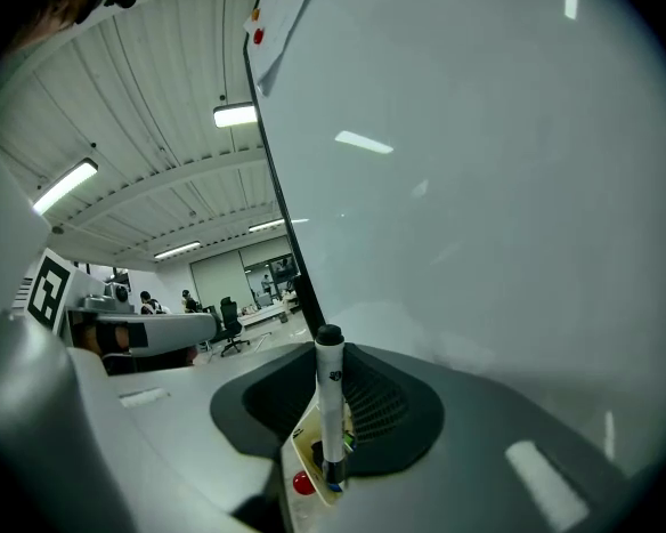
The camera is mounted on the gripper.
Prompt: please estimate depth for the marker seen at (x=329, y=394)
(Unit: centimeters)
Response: 10.0 centimetres

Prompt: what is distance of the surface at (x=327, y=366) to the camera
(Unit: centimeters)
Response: 9.8 centimetres

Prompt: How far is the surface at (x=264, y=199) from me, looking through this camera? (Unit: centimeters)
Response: 323.8 centimetres

